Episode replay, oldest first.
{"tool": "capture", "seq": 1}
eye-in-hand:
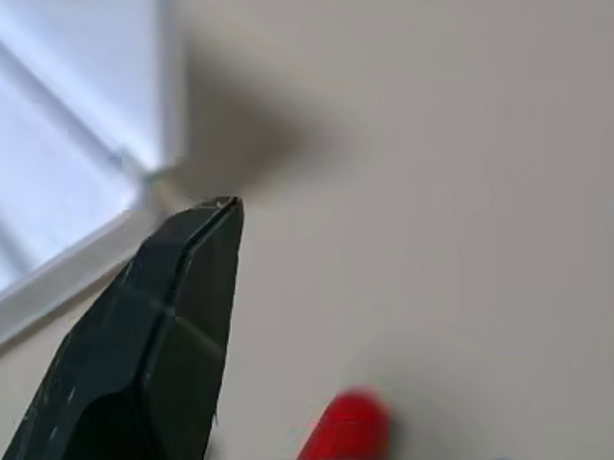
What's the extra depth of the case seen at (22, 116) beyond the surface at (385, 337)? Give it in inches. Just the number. 3.2
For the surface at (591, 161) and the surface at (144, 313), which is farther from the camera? surface at (591, 161)
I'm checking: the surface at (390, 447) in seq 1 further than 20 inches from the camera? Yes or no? No
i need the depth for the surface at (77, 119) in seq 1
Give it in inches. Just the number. 10.2
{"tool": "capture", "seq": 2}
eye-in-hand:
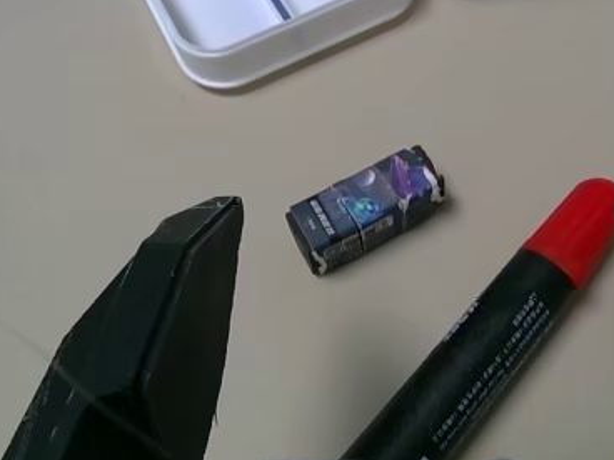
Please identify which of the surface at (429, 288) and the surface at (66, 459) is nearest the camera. surface at (66, 459)
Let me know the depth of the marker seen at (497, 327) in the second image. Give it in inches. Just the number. 5.7
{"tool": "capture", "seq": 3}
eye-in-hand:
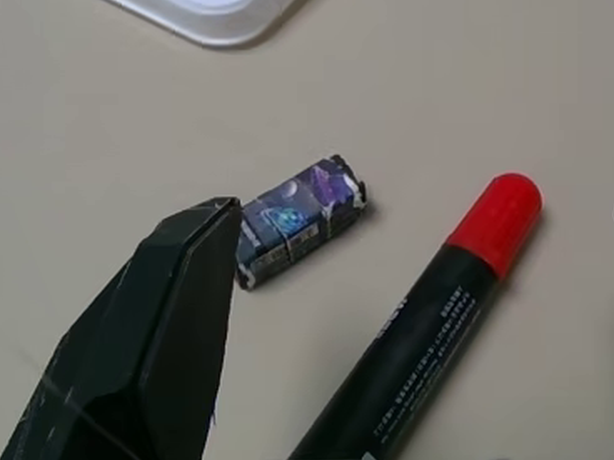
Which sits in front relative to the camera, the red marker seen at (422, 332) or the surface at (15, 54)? red marker seen at (422, 332)
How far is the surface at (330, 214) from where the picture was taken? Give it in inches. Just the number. 6.8
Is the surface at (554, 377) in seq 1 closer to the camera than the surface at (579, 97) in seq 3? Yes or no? Yes
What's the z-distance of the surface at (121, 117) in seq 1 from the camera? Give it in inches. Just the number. 9.7
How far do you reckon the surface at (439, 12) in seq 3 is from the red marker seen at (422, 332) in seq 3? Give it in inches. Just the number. 4.9
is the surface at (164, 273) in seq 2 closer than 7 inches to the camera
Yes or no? Yes
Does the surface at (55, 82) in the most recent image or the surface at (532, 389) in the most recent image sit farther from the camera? surface at (55, 82) in the most recent image
